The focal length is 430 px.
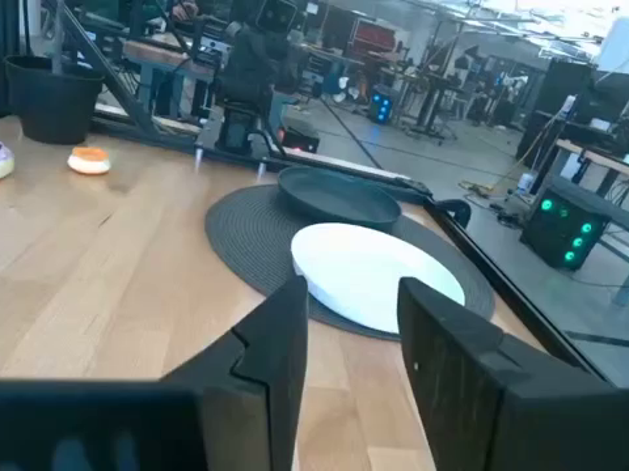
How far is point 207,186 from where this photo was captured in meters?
0.601

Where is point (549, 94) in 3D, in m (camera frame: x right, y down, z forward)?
(2.227, -1.334, 4.019)

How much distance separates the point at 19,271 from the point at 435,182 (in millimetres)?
4014

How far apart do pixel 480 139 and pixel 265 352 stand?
509.7cm

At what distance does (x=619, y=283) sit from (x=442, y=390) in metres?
3.997

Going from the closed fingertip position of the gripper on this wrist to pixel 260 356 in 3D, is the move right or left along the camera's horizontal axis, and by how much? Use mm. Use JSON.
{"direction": "left", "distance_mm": 18}

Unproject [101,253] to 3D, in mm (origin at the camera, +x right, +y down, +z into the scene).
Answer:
(-199, 16, 394)

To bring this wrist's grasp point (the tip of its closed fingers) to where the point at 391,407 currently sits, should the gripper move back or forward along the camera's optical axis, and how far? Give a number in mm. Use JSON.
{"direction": "forward", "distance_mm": 209}

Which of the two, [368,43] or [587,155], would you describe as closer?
[587,155]

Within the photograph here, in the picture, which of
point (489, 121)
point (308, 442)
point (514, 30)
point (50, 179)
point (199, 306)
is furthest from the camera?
point (489, 121)

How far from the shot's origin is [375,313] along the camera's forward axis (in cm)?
40.8

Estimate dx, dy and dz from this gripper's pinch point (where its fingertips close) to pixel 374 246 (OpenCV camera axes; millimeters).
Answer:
(66, -4, 431)

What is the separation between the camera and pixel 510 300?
52.4 centimetres

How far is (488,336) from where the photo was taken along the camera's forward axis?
0.075m

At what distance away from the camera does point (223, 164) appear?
697 millimetres

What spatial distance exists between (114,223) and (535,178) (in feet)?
15.399

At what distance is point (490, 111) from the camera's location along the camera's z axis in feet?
15.131

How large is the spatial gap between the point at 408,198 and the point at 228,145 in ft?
1.121

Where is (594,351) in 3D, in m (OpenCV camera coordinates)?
(1.535, 0.636, 2.328)

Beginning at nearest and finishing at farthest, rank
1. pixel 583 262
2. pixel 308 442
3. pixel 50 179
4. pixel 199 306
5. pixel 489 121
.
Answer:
pixel 308 442, pixel 199 306, pixel 50 179, pixel 583 262, pixel 489 121

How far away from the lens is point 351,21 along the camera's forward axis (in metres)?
4.215

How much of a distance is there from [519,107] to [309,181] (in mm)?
4652

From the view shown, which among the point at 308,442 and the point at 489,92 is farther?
the point at 489,92

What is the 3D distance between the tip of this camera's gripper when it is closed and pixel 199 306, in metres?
0.279

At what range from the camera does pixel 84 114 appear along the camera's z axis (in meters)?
0.602

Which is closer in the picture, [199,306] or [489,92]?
[199,306]

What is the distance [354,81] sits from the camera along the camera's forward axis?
4440 millimetres
